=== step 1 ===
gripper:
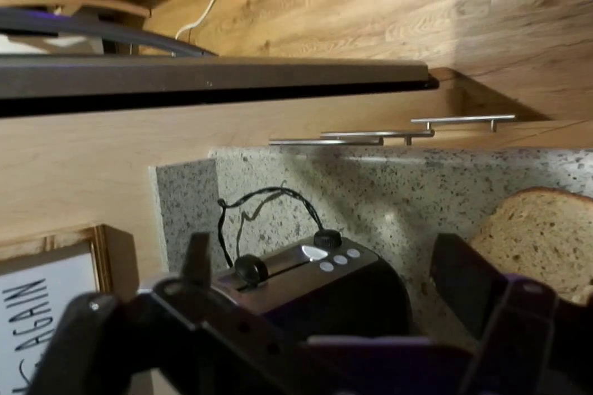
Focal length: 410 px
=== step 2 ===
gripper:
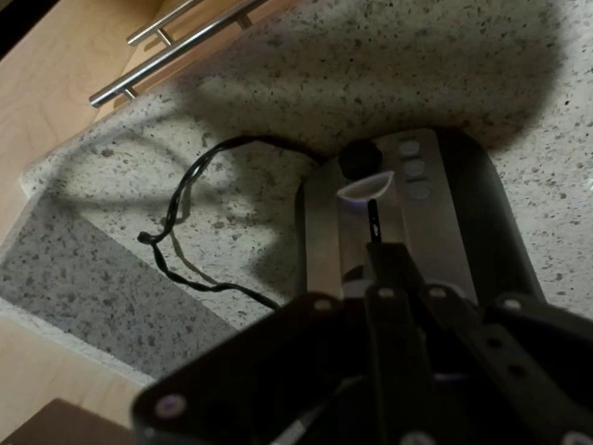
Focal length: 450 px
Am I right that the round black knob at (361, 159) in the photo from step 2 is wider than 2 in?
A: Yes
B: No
B: No
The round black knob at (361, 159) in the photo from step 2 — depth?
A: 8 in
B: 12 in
B: 12 in
